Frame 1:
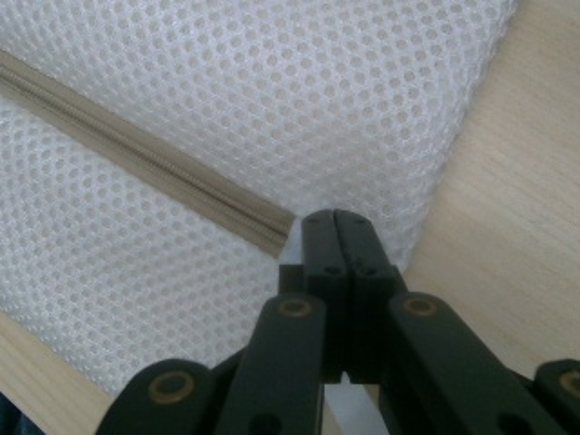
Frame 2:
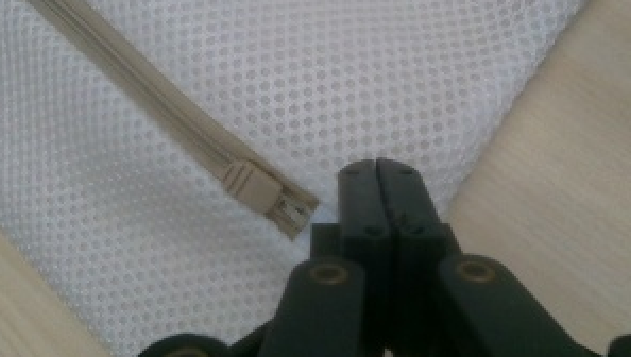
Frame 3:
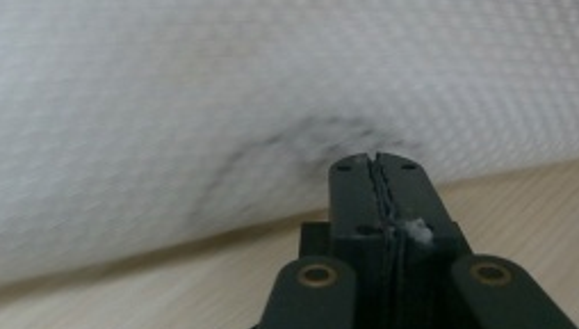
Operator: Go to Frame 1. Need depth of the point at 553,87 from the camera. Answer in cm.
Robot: 10.2
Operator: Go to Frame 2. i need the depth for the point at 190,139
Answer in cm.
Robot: 14.1
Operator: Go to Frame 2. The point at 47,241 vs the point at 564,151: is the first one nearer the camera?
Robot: No.
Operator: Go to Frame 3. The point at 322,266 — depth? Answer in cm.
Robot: 6.7
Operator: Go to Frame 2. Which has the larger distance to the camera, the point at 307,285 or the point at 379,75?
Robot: point at 379,75
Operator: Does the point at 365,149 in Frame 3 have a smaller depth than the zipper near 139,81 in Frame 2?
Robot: Yes.
